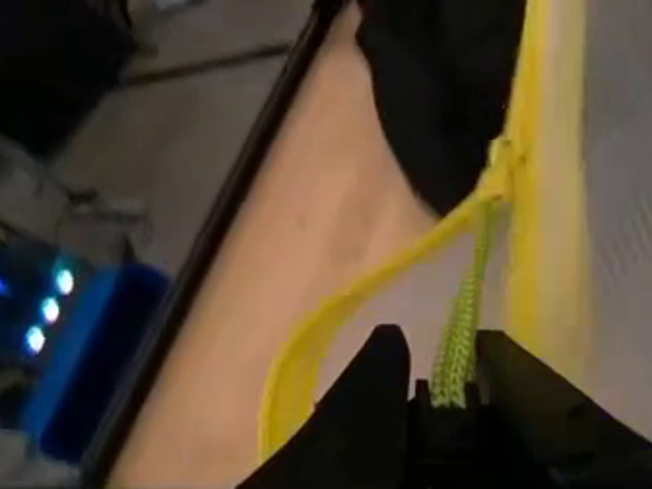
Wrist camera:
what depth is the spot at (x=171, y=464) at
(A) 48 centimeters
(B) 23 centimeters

A

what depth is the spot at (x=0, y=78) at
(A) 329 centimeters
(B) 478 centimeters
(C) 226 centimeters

A

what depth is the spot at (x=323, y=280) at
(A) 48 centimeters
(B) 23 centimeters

A

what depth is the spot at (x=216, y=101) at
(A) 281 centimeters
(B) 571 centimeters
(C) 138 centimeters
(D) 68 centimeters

A

